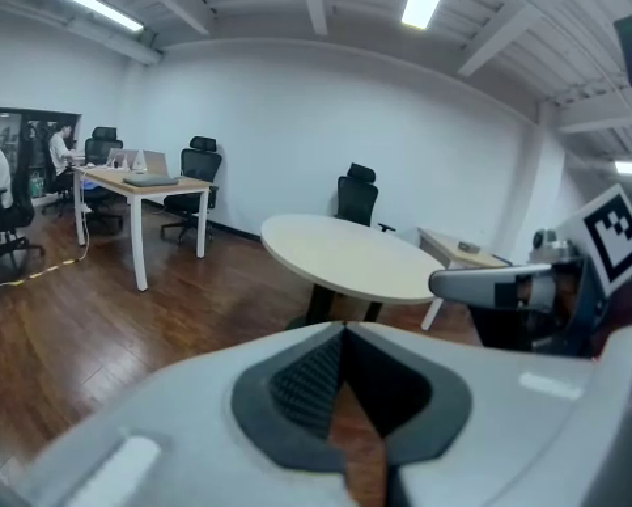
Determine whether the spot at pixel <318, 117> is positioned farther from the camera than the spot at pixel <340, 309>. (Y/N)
Y
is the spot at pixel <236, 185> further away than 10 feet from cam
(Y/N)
N
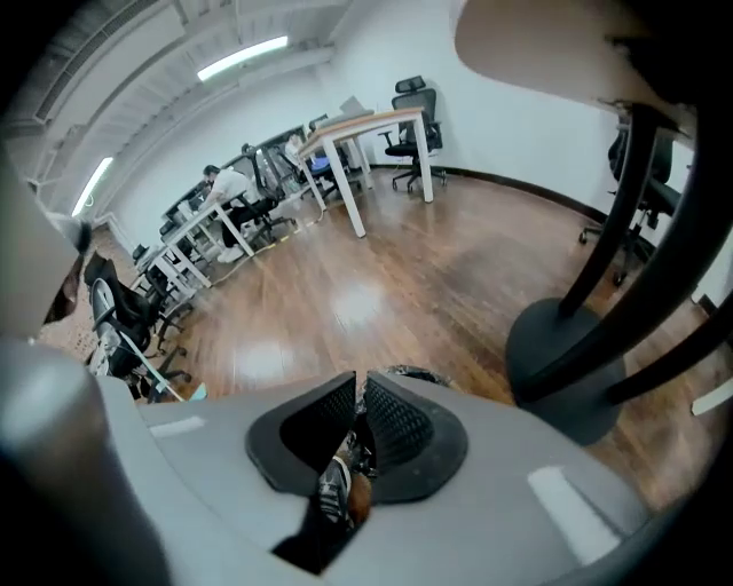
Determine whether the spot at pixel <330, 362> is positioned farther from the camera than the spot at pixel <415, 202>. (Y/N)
N
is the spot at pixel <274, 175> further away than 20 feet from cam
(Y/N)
N
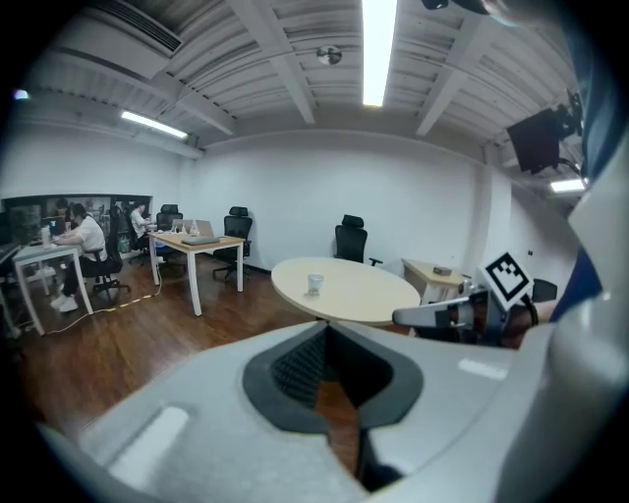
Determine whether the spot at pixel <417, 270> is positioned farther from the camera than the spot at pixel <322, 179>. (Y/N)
N
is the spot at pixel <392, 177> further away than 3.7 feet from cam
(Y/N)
Y
